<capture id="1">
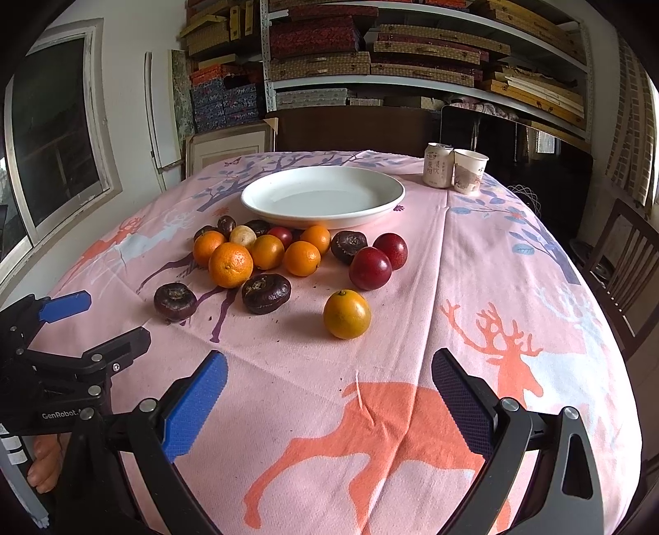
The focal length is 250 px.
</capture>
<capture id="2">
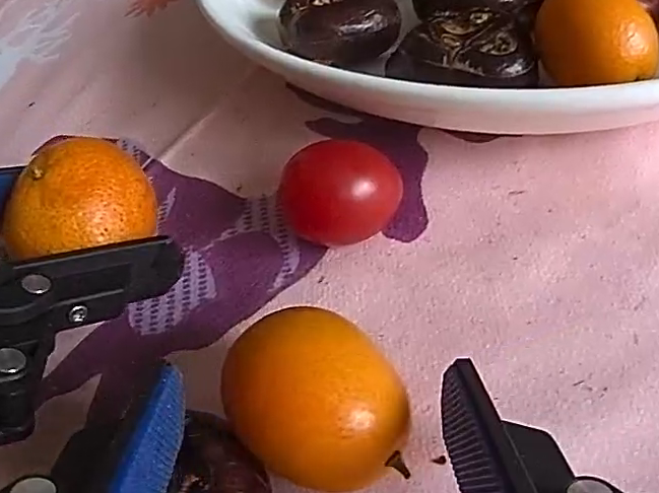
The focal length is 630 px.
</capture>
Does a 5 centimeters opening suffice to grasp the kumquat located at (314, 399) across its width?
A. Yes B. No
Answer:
A. Yes
